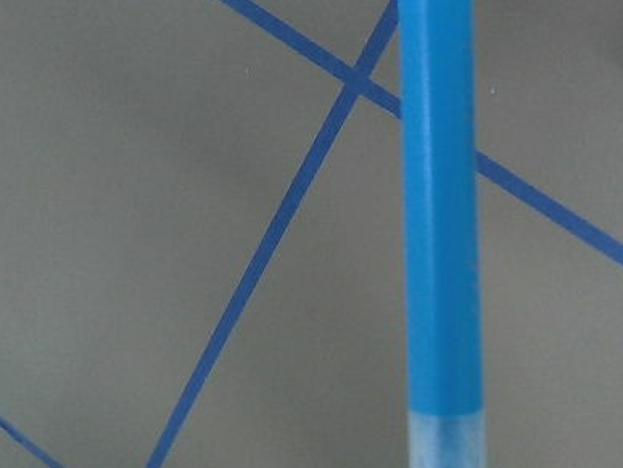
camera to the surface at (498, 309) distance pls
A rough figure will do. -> 16 inches.
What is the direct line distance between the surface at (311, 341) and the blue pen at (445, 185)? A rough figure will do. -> 13 inches.
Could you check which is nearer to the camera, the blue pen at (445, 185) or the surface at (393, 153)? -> The blue pen at (445, 185).
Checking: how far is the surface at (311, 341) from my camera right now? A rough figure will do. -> 18 inches.
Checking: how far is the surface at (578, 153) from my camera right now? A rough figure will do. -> 14 inches.
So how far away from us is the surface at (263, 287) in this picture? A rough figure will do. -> 19 inches.
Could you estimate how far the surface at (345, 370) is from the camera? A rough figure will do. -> 18 inches.
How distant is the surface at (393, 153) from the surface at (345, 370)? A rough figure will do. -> 6 inches.
